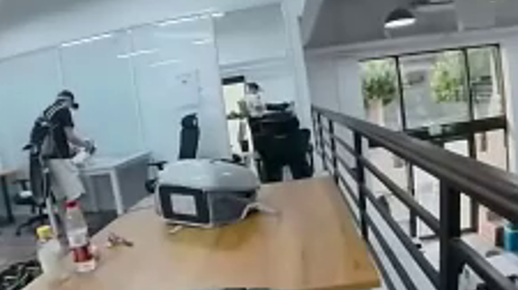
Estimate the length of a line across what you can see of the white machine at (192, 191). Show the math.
Real size: about 37.7 cm
Endpoints: (157, 188), (253, 198)
Apparent size = sqrt((253 - 157)^2 + (198 - 188)^2) = 97 px
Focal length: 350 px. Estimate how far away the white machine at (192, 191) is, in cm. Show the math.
Depth = focal length * real size / apparent size = 350 * 37.7 / 97 = 136.0 cm
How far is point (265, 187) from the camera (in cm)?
170.3
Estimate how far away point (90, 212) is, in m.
4.394
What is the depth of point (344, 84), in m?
6.840
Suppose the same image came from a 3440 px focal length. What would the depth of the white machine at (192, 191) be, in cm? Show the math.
Depth = focal length * real size / apparent size = 3440 * 37.7 / 97 = 1337.0 cm
